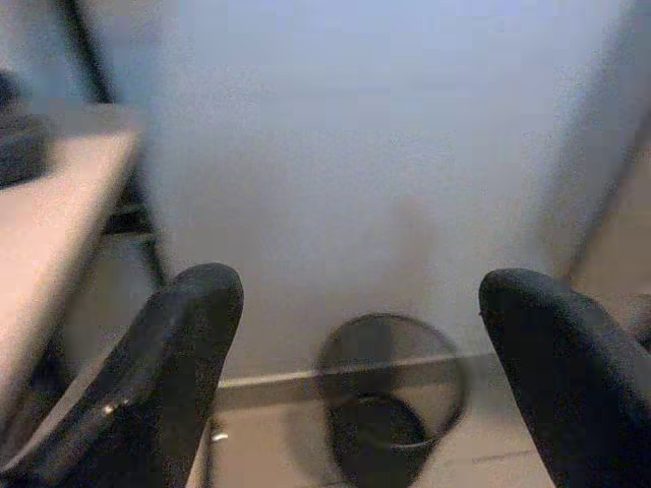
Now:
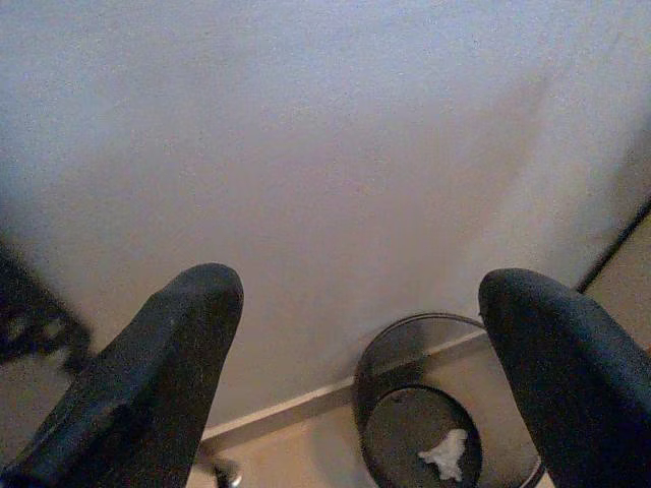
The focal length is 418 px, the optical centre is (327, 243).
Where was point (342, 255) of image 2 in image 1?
[330, 235]
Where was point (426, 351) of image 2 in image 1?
[393, 361]
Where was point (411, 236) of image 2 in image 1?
[378, 232]
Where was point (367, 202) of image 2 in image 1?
[348, 195]
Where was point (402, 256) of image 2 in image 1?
[371, 248]
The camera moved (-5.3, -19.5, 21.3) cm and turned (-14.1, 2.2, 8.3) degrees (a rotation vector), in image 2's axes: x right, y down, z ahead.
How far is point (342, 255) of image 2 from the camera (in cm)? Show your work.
Match in image 1: (330, 235)
Lens distortion: small
Corrected for the turn = (330, 235) rotated by (14.1, -2.2, -8.3) degrees = (305, 131)
Shift in y = 131 - 255 = -124 px
Pixels from centre = 131 - 243 = -112 px
Depth = (focal length · move down - pixels from centre · move ahead) / shift = (418 · (-19.5) - (-112) · 21.3) / (-124) = (-8151 - (-2385.6)) / (-124) = -5765.4 / (-124) = 46.5 cm
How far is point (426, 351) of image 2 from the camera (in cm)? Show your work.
Match in image 1: (393, 361)
Lens distortion: small
Corrected for the turn = (393, 361) rotated by (14.1, -2.2, -8.3) degrees = (383, 246)
Shift in y = 246 - 351 = -105 px
Pixels from centre = 246 - 243 = 3 px
Depth = (focal length · move down - pixels from centre · move ahead) / shift = (418 · (-19.5) - 3 · 21.3) / (-105) = (-8151 - 63.9) / (-105) = -8214.9 / (-105) = 78.2 cm
